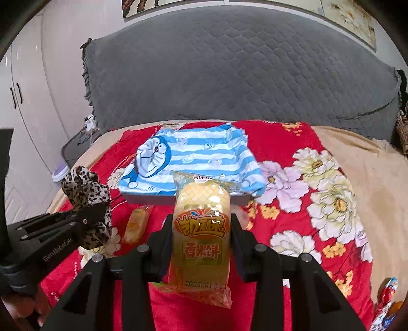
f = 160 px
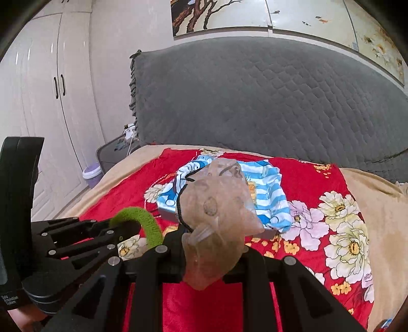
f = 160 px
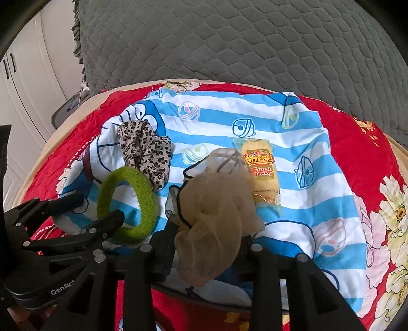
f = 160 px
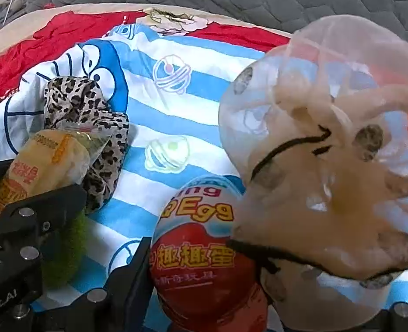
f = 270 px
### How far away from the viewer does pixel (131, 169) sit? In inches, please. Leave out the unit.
7.4

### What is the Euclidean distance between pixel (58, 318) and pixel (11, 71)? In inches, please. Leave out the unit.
13.0

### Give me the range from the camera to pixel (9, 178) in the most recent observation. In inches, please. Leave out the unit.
4.9

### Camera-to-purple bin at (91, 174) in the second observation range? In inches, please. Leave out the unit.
39.5

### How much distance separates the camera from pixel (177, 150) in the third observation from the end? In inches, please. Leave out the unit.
27.3

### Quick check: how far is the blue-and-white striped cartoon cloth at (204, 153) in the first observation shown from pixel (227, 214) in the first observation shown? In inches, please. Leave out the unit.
13.7

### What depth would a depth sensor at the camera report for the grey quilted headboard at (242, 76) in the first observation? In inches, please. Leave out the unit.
21.5

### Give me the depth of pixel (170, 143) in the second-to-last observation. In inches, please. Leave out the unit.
8.0

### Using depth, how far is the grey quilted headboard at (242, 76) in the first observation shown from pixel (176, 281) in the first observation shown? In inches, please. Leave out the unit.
27.3

